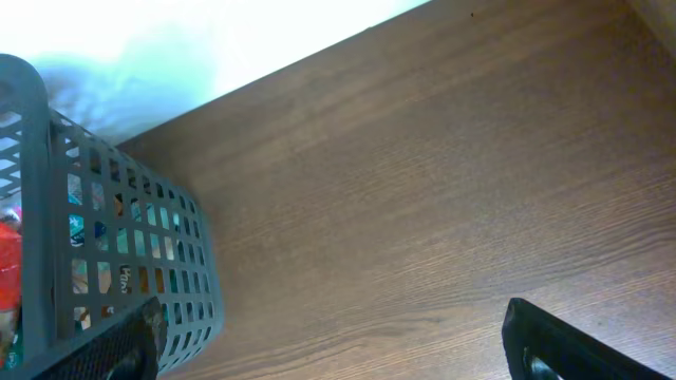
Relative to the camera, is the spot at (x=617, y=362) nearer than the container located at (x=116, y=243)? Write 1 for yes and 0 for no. 1
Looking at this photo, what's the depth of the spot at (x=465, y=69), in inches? Depth: 18.7 inches.
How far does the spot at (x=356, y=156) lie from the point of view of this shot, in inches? Approximately 18.8 inches.
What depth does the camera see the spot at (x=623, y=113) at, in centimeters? Close to 41.0 centimeters.
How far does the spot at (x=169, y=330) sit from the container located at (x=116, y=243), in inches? Estimated: 4.0 inches.
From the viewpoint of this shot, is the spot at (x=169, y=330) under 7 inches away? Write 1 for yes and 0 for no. 0
